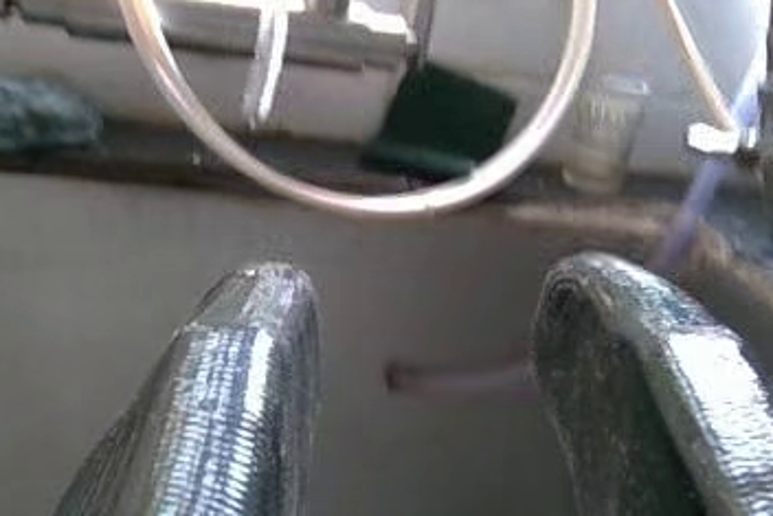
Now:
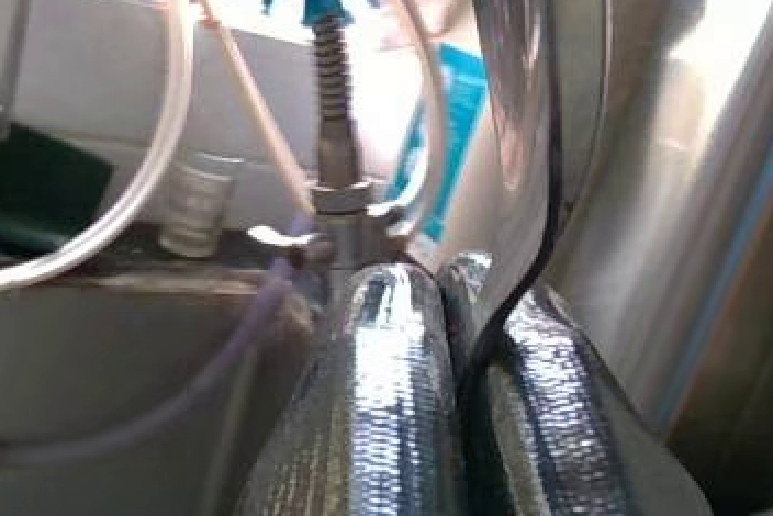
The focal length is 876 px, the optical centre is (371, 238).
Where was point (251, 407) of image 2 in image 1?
hidden
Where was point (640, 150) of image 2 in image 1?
out of view
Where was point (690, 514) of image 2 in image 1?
on the gripper
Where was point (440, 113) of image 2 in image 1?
out of view
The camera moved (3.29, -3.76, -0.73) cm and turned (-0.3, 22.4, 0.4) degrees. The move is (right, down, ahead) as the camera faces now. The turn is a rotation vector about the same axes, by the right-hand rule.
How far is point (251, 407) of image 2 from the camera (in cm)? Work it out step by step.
Match in image 1: hidden, so can't triangulate
Depth ~ 50.6 cm
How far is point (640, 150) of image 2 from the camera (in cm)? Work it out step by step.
Match in image 1: out of view, so can't triangulate
Depth ~ 39.1 cm
